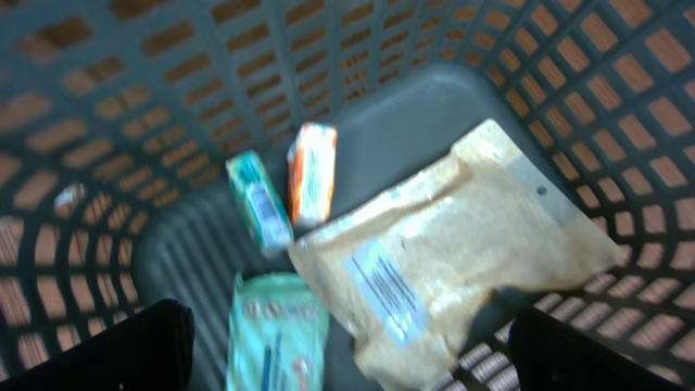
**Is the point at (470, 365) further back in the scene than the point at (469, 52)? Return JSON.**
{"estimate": false}

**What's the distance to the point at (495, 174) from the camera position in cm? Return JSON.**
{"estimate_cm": 30.2}

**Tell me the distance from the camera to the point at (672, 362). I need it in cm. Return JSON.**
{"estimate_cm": 17.3}

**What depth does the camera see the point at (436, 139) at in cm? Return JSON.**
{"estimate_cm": 33.2}

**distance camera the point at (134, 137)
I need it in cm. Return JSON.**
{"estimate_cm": 20.8}

